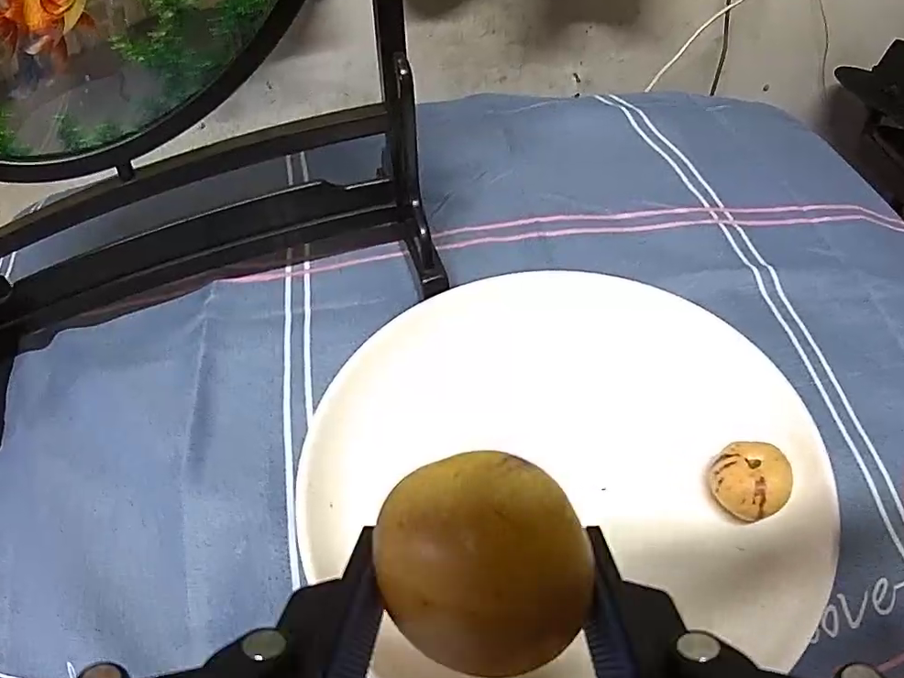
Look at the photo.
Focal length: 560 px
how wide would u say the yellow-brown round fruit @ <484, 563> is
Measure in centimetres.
~4 centimetres
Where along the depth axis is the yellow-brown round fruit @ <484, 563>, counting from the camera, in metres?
~0.09 metres
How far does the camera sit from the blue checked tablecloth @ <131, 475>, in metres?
~0.27 metres
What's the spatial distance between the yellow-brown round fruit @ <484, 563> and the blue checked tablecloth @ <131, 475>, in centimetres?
~27 centimetres
